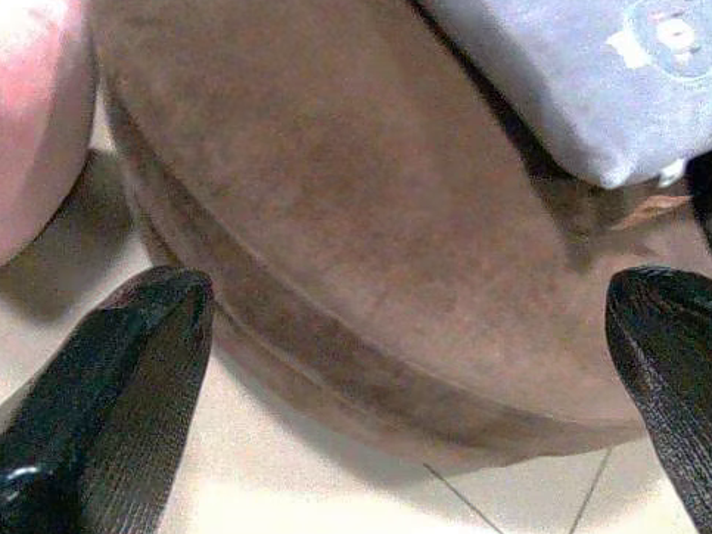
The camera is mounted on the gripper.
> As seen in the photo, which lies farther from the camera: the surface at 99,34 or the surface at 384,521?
the surface at 384,521
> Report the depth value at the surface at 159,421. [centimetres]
8.2 centimetres
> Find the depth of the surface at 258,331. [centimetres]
51.5 centimetres
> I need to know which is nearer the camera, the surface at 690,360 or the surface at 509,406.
the surface at 690,360
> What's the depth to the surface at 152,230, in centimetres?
65.8 centimetres
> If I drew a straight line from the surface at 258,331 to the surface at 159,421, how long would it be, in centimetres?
43.8 centimetres
